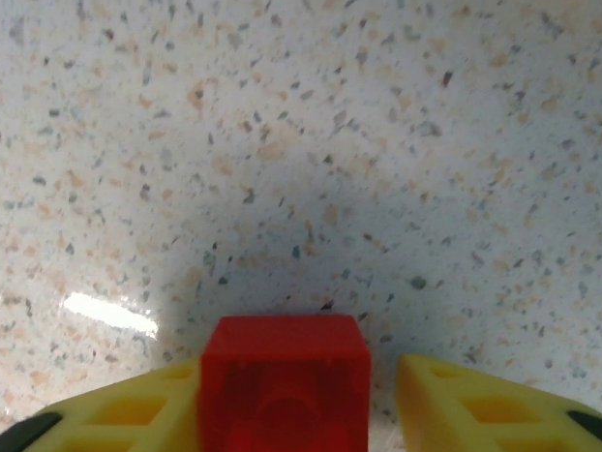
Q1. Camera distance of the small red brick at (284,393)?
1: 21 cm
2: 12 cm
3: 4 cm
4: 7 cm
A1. 4

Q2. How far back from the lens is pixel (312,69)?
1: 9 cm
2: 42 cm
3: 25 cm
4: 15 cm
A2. 1

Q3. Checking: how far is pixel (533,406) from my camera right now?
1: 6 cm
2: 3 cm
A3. 1

